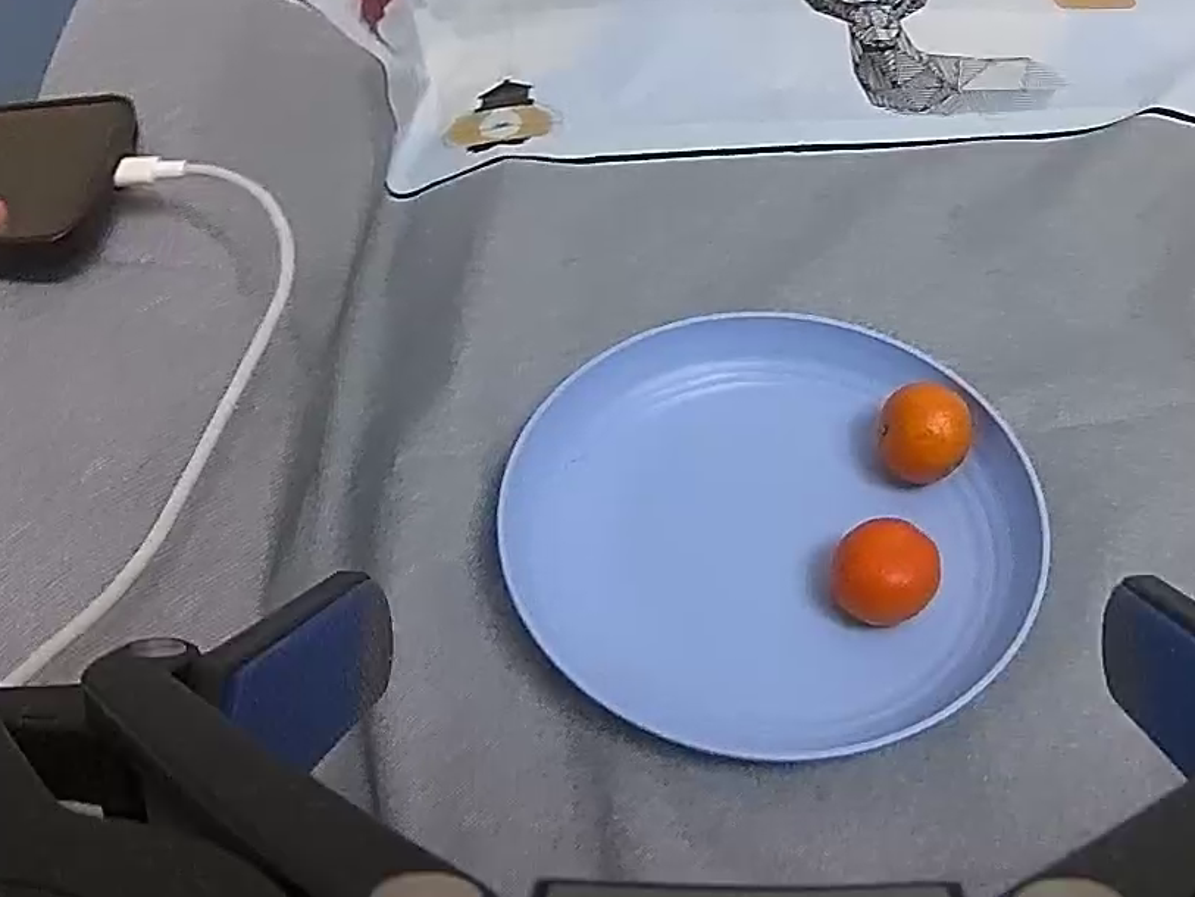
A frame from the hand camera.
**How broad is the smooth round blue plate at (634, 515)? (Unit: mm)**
197 millimetres

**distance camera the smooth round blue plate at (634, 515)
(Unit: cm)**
39.7 centimetres

